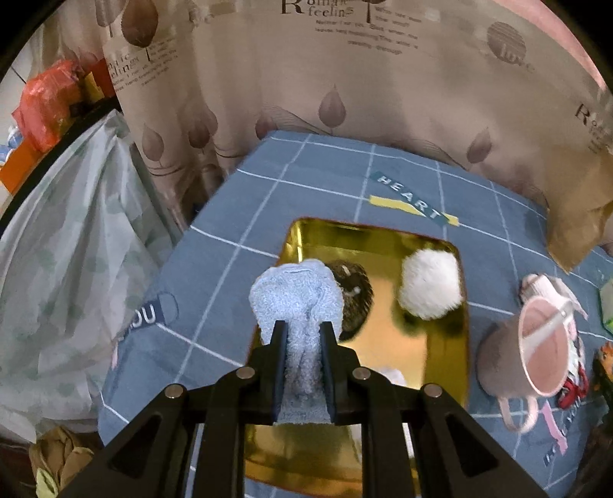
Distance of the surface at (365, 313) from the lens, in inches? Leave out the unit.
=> 8.1
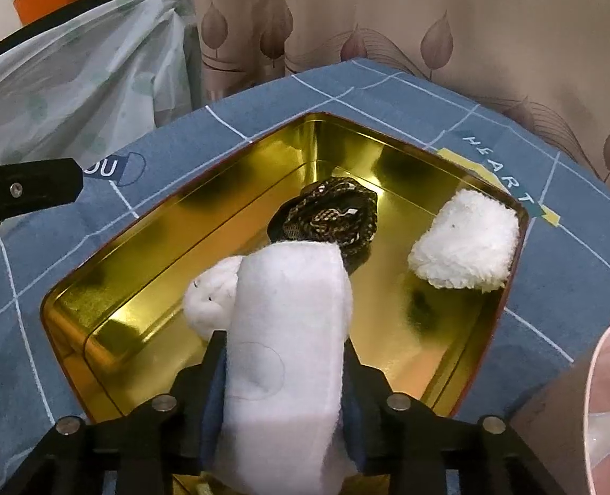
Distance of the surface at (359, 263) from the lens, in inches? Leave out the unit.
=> 8.1
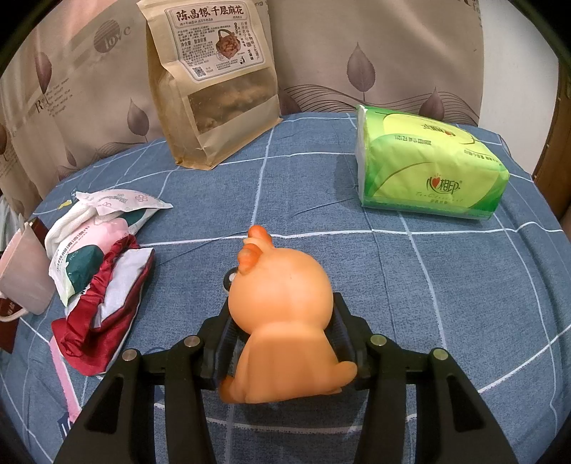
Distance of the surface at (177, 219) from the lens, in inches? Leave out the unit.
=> 7.4
